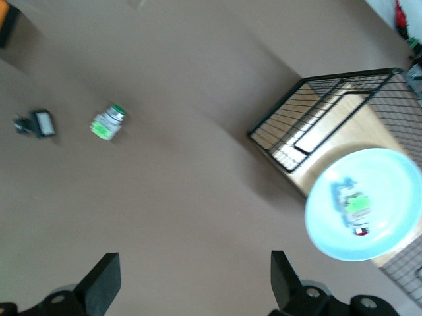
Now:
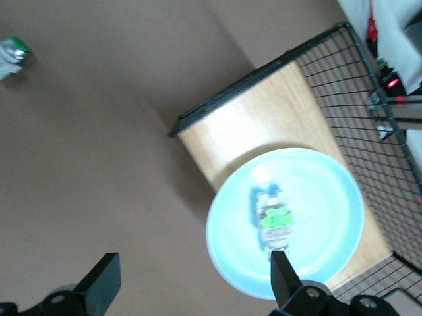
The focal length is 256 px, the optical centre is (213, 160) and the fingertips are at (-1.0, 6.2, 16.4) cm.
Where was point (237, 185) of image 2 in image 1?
[321, 184]
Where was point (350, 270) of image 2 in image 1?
[419, 227]
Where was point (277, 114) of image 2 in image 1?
[342, 126]
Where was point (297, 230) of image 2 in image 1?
[373, 209]
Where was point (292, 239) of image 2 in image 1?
[370, 216]
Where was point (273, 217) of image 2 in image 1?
[355, 204]
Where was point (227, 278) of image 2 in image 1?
[324, 251]
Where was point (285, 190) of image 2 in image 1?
[359, 182]
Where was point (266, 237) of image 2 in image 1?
[352, 219]
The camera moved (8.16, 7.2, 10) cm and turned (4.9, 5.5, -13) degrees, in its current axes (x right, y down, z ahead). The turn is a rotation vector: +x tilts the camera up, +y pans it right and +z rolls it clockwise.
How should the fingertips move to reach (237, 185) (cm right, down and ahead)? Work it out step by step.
In image 1: (321, 184)
Lens distortion: small
Corrected for the turn = (321, 184) rotated by (-4.9, -5.5, 13) degrees = (284, 226)
Shift in x = 284 - 237 = 47 px
Pixels from centre = 284 - 213 = 71 px
Depth = (focal length * move right - pixels from centre * move ahead) / shift = (256 * 8.16 - 71 * 10) / 47 = (2088.96 - 710) / 47 = 1378.96 / 47 = 29.3 cm
Right of the camera = (x - centre x) * depth / focal length = (237 - 213) * 29.3 / 256 = 2.7 cm
Down from the camera = (y - centre y) * depth / focal length = (185 - 160) * 29.3 / 256 = 2.9 cm
Offset = (right, down, depth) - fingertips = (2.7, 2.9, 29.3) - (-1.0, 6.2, 16.4) = (3.7, -3.3, 12.9) cm
Between the fingers? no
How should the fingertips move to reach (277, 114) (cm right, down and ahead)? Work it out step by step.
In image 1: (342, 126)
Lens distortion: small
Corrected for the turn = (342, 126) rotated by (-4.9, -5.5, 13) degrees = (314, 175)
Shift in y = 175 - 114 = 61 px
Pixels from centre = 175 - 160 = 15 px
Depth = (focal length * move down - pixels from centre * move ahead) / shift = (256 * 7.2 - 15 * 10) / 61 = (1843.2 - 150) / 61 = 1693.2 / 61 = 27.8 cm
Right of the camera = (x - centre x) * depth / focal length = (277 - 213) * 27.8 / 256 = 7.0 cm
Down from the camera = (y - centre y) * depth / focal length = (114 - 160) * 27.8 / 256 = -5.0 cm
Offset = (right, down, depth) - fingertips = (7.0, -5.0, 27.8) - (-1.0, 6.2, 16.4) = (8.0, -11.2, 11.4) cm
Between the fingers? no
